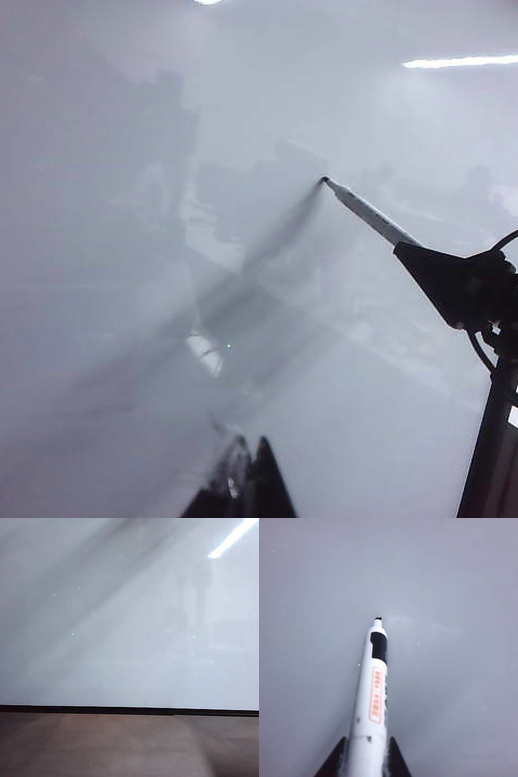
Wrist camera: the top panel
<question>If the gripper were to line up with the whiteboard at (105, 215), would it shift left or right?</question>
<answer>Pretty sure it's left.</answer>
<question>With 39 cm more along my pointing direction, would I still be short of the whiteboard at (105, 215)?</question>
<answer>nope</answer>
